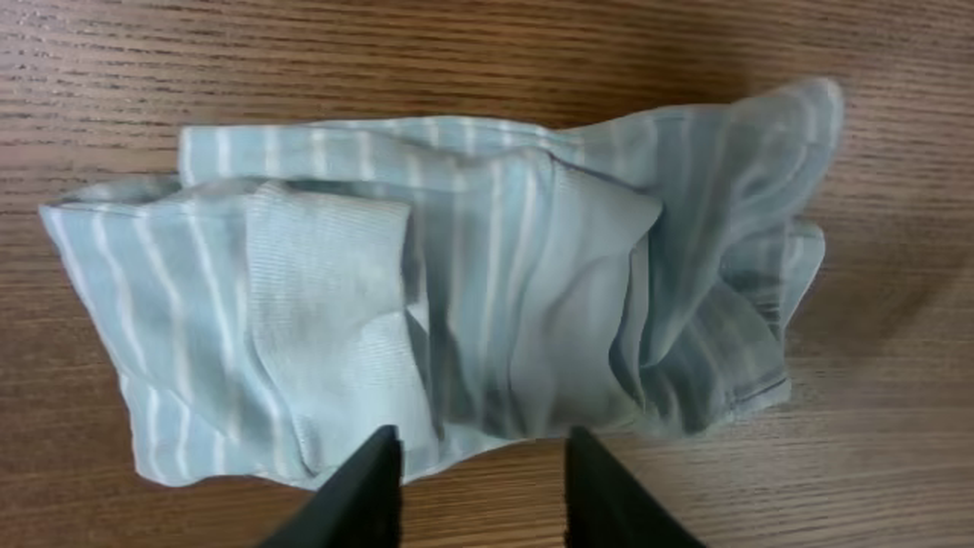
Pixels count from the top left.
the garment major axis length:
21.0 centimetres.
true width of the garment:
9.8 centimetres.
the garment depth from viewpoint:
13.2 centimetres.
